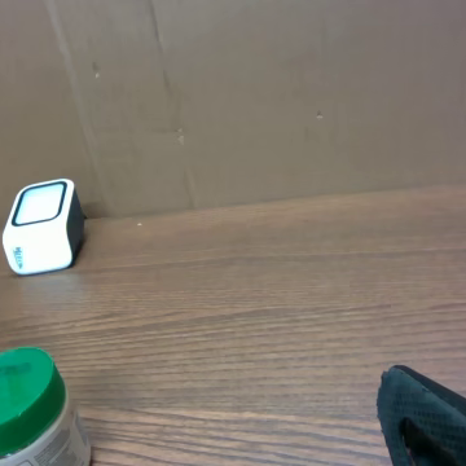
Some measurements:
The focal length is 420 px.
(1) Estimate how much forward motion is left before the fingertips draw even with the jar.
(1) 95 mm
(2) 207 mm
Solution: 1
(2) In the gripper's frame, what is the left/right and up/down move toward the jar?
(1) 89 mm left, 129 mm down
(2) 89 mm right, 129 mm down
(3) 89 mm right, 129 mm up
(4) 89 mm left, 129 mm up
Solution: 1
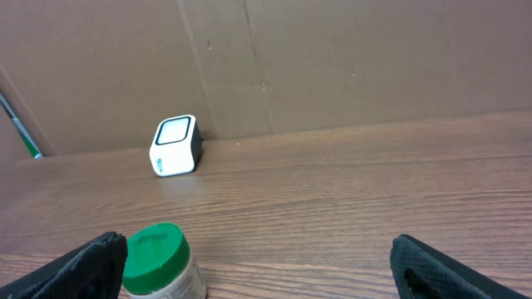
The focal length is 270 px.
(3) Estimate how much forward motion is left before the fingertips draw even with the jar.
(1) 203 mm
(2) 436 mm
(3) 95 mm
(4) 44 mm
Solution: 3
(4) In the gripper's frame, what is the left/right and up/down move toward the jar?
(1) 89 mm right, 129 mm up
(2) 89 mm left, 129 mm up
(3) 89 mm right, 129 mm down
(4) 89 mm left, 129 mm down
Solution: 4
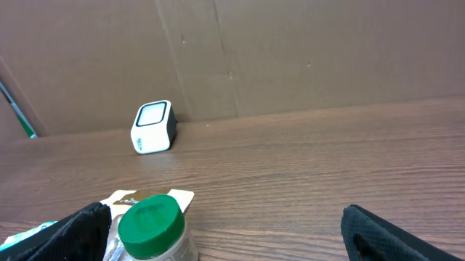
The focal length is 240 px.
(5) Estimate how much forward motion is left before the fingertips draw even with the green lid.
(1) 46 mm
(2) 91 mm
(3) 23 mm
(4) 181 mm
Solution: 2
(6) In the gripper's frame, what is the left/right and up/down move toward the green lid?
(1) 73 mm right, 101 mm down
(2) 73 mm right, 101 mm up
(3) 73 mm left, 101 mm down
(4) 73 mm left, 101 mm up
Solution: 3
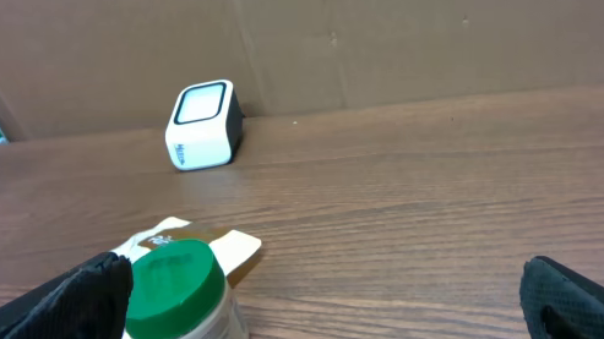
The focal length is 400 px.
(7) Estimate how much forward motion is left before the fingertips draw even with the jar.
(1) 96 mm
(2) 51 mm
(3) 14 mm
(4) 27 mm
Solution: 1
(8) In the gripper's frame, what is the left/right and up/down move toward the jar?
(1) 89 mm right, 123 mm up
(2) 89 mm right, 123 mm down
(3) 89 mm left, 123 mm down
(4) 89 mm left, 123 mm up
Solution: 3
